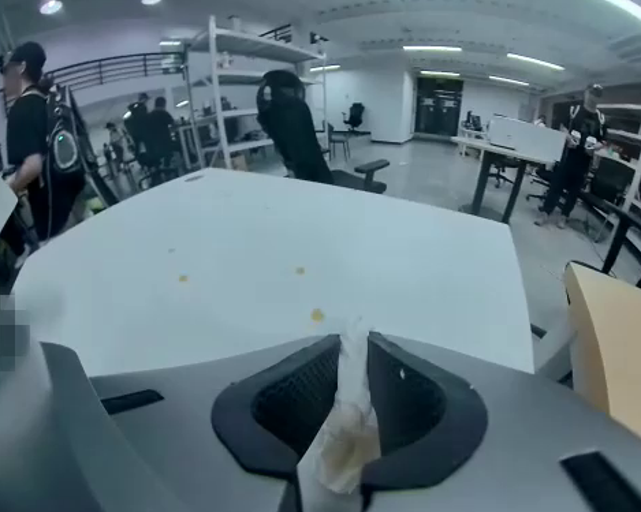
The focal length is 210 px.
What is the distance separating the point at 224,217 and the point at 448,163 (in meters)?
4.837

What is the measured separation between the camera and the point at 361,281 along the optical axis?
174 mm

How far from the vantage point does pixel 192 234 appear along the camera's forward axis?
267 millimetres

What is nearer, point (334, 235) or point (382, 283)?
point (382, 283)

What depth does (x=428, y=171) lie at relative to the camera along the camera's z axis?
3.186 m

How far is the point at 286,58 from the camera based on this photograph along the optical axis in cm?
231.0

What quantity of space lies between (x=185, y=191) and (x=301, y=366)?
501 millimetres

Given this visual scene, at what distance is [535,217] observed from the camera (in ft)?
5.315

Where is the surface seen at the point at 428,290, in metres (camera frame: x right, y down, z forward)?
(0.089, 0.030, 0.158)

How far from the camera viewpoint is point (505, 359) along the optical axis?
0.098 metres

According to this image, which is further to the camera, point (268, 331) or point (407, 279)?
point (407, 279)

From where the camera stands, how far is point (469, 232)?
0.720ft

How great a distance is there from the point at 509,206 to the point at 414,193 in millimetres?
1158

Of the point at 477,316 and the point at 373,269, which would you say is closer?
the point at 477,316

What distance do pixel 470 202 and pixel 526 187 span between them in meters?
1.800

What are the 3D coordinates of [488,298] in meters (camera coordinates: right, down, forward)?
(0.139, 0.039, 0.139)

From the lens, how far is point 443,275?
0.168m
